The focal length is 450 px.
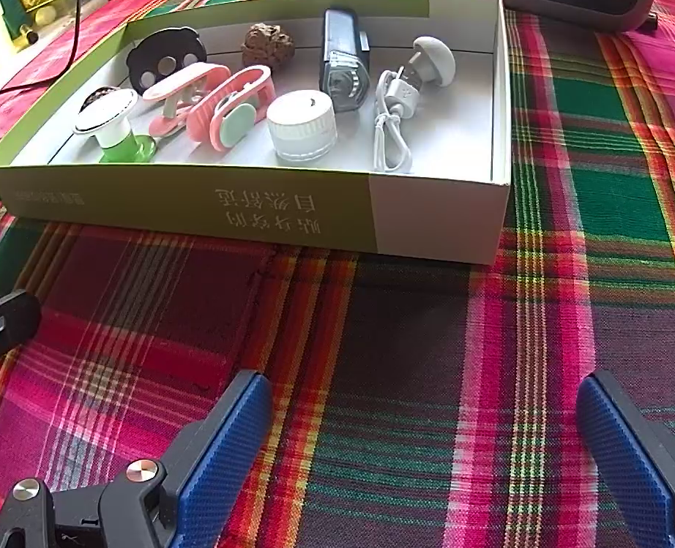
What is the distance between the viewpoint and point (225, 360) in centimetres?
13.6

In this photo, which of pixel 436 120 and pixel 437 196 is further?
pixel 436 120

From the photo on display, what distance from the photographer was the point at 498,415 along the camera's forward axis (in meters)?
0.113

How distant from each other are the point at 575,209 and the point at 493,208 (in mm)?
54

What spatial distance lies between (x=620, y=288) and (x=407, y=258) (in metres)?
0.072

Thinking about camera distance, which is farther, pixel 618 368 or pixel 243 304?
pixel 243 304

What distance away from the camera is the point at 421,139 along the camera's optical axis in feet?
0.585

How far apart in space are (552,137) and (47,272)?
0.232 meters

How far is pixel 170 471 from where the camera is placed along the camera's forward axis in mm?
76

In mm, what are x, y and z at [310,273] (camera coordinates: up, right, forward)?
(0, -9, 150)

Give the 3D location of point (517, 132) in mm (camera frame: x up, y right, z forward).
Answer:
(62, 76, 178)

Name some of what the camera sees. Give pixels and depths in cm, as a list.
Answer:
- shallow green box (249, 211): 14.4 cm

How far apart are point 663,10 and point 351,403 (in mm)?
404

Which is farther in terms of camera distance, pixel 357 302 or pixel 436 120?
pixel 436 120

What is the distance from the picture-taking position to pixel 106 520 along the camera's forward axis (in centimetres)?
6.0

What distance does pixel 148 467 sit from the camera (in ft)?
0.246

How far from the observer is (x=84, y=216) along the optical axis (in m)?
0.177

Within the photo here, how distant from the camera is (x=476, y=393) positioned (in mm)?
118
